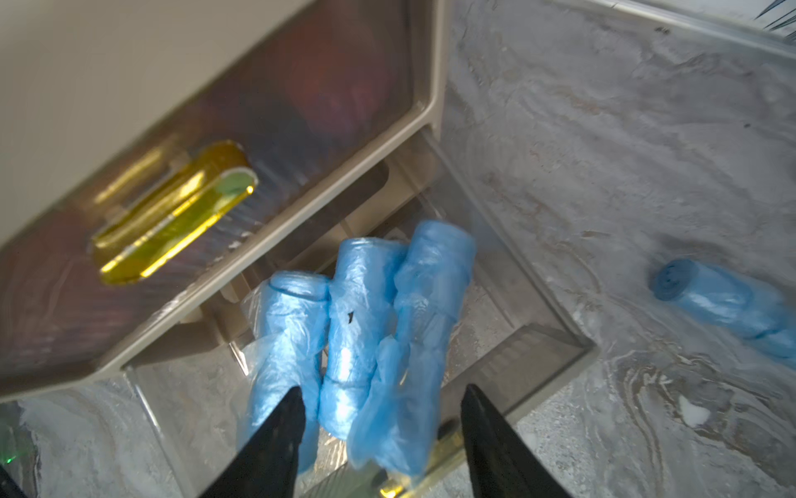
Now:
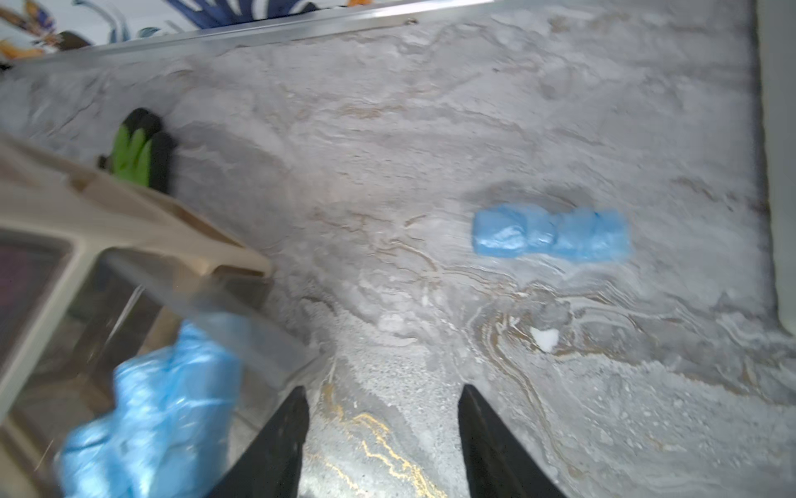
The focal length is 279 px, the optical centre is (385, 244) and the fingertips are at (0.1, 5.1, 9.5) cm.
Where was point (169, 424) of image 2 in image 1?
[392, 318]
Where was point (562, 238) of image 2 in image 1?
[783, 332]
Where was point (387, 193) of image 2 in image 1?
[574, 194]
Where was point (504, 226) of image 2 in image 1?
[724, 289]
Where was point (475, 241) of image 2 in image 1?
[676, 288]
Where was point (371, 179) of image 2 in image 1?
[561, 173]
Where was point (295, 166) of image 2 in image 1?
[484, 122]
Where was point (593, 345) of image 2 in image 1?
[742, 444]
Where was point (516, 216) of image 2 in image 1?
[742, 286]
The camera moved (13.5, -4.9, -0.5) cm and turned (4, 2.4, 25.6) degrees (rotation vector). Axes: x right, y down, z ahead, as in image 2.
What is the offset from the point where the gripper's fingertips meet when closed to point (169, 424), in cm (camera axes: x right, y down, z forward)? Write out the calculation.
Match in image 1: (392, 318)
Lens distortion: small
With the camera's turn undone = (392, 318) rotated by (-4, -2.4, -25.6) degrees = (417, 330)
Disparity in x = 417 - 169 = 248 px
Pixels from centre = 417 - 385 = 32 px
Depth = (focal length * move right - pixels from centre * move ahead) / disparity = (279 * 13.5 - 32 * (-0.5)) / 248 = (3766.5 - (-16)) / 248 = 3782.5 / 248 = 15.3 cm
Right of the camera ~ -11.9 cm
Down from the camera ~ 9.3 cm
Offset = (right, down, depth) - fingertips = (-11.9, 9.3, 15.3) - (0.1, 5.1, 9.5) = (-12.0, 4.2, 5.8) cm
Between the fingers? no
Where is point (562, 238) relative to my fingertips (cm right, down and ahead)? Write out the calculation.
Match in image 1: (783, 332)
Lens distortion: small
With the camera's turn undone = (783, 332) rotated by (-4, -2.4, -25.6) degrees = (753, 177)
Disparity in x = 753 - 562 = 191 px
Pixels from centre = 753 - 385 = 368 px
Depth = (focal length * move right - pixels from centre * move ahead) / disparity = (279 * 13.5 - 368 * (-0.5)) / 191 = (3766.5 - (-184)) / 191 = 3950.5 / 191 = 20.7 cm
Right of the camera = (x - centre x) * depth / focal length = (562 - 385) * 20.7 / 279 = 13.1 cm
Down from the camera = (y - centre y) * depth / focal length = (238 - 244) * 20.7 / 279 = -0.4 cm
Offset = (right, down, depth) - fingertips = (13.1, -0.4, 20.7) - (0.1, 5.1, 9.5) = (13.0, -5.5, 11.2) cm
Between the fingers? no
